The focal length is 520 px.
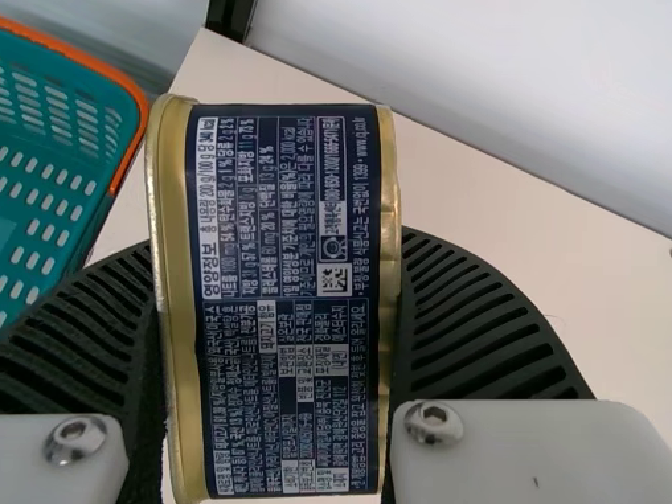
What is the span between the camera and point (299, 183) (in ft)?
0.32

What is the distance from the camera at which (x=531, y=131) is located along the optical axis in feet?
1.97

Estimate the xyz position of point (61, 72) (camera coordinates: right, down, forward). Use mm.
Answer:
(-279, -183, 507)

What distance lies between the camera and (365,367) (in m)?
0.11

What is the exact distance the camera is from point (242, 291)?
0.330ft

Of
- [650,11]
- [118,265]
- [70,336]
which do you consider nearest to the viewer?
[70,336]

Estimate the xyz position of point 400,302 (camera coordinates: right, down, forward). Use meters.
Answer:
(0.013, 0.010, 0.103)

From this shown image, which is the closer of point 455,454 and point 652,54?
point 455,454

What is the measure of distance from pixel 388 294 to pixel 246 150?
0.04 m

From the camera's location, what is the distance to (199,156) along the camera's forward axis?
95 millimetres

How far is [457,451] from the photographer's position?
0.07 metres

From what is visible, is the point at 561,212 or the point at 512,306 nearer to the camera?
the point at 512,306

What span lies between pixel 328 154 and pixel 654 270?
65.1 centimetres

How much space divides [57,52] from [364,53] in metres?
0.31

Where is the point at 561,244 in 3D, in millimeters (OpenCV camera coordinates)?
(254, -9, 584)

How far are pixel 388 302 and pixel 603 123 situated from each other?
0.56 meters

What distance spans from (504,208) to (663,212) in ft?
0.86

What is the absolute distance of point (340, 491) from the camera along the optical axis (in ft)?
0.38

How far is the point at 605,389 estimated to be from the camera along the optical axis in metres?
0.55

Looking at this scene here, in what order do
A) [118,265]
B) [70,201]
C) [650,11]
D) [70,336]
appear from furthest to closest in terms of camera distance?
1. [70,201]
2. [650,11]
3. [118,265]
4. [70,336]

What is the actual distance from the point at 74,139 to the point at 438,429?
657 millimetres

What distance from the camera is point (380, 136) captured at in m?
0.10
